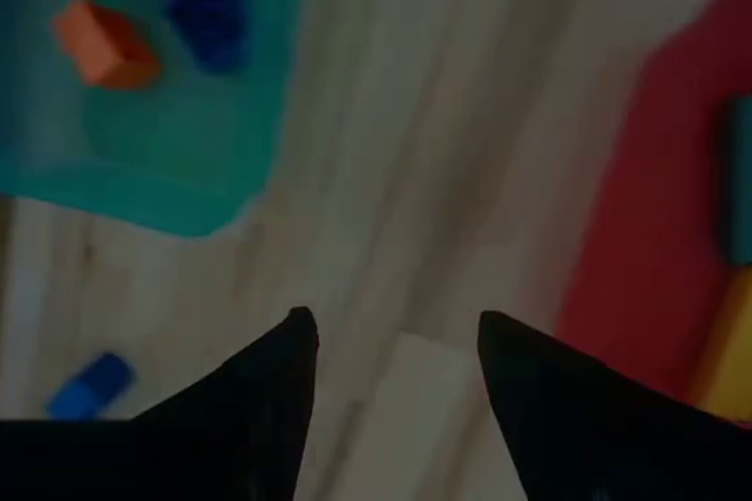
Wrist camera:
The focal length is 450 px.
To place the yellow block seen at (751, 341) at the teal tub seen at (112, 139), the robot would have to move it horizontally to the left in the image.
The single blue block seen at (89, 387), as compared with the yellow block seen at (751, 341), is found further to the left in the image.
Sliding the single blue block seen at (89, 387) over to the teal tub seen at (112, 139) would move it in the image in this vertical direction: up.
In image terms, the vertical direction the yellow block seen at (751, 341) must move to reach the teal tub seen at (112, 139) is up.
